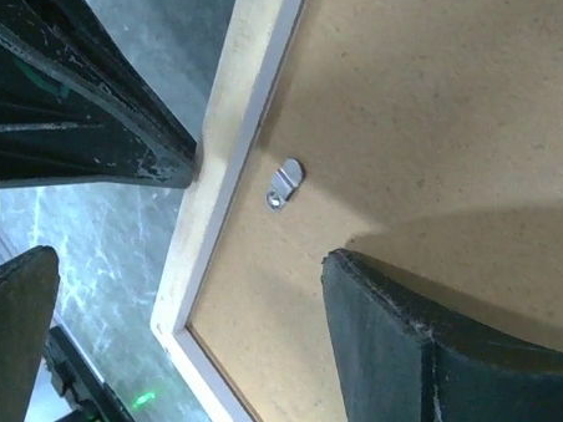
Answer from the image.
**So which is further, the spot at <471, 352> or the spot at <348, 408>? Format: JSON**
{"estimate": "spot at <348, 408>"}

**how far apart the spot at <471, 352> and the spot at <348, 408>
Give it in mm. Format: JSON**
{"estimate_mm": 58}

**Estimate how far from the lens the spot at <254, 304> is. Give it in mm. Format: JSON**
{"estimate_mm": 194}

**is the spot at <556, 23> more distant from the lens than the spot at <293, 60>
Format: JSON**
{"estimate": false}

